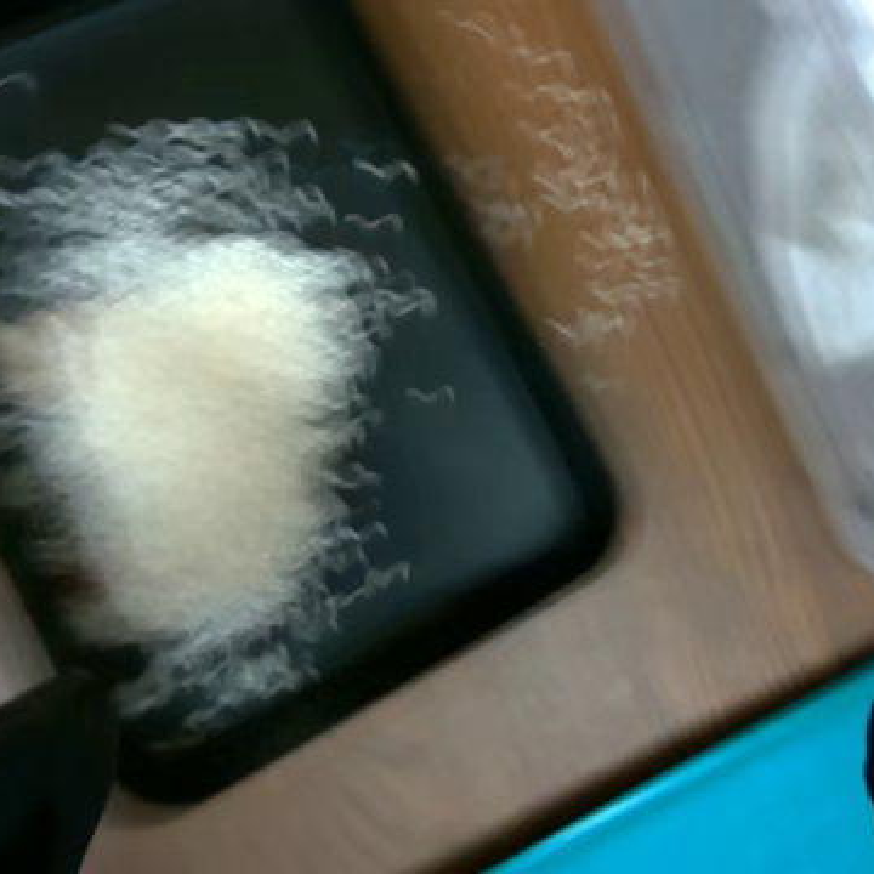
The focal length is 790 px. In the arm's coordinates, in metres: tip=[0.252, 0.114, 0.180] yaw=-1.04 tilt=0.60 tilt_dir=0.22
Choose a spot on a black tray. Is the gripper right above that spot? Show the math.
Black tray: at (489, 498)
Spot straight below the gripper: (382, 595)
Error right in the image ≈ 0.038 m
Error up in the image ≈ 0.035 m
Image right, in the arm's axes = (cos(yaw), sin(yaw)) = (cos(-1.04), sin(-1.04)) = (0.506, -0.862)
Image up, in the arm's axes = (-sin(yaw), cos(yaw)) = (0.862, 0.506)
Move = error right · image right + error up · image up = 0.038 · (0.506, -0.862) + 0.035 · (0.862, 0.506) = (0.049, -0.015) m
New position = tip + move = (0.252, 0.114) + (0.049, -0.015) = (0.301, 0.099) m
Length of the move = √(0.049² + (-0.015)²) = 0.051 m
Lined up (within 0.02 m)? 0.051 ≥ 0.02, so no
